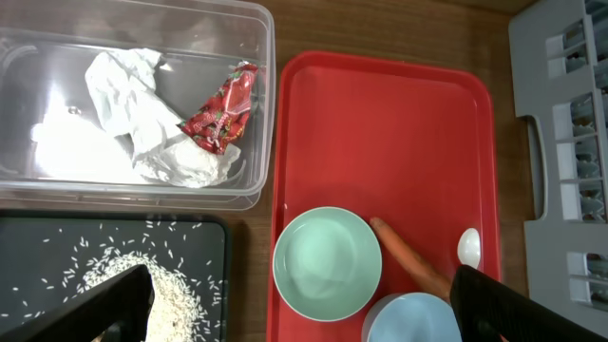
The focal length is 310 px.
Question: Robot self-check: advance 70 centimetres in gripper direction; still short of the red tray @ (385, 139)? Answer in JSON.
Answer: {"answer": false}

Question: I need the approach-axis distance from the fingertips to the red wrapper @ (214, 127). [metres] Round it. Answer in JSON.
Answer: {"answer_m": 0.26}

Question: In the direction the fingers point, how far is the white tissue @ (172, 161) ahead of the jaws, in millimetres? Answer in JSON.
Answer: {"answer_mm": 208}

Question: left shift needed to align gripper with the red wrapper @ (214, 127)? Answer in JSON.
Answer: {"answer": true}

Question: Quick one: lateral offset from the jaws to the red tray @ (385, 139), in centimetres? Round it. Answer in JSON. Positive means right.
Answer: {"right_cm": 11}

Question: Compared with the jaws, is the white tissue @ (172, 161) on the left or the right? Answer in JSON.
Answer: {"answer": "left"}

